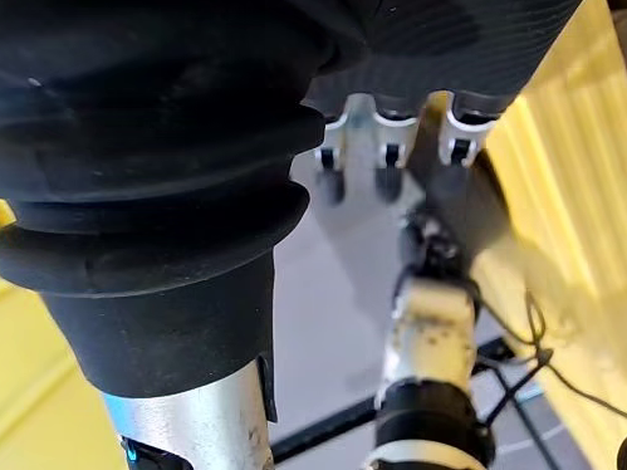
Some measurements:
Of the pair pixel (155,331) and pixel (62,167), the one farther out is pixel (155,331).
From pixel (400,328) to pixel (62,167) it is 13.9 inches.
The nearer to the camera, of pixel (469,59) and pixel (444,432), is pixel (469,59).
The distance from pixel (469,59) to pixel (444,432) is 10.8 inches.
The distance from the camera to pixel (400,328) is 14.5 inches.
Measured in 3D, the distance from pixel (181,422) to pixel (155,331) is 1.2 inches.
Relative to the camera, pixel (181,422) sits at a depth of 3.7 inches.
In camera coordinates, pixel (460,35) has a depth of 3.2 inches.
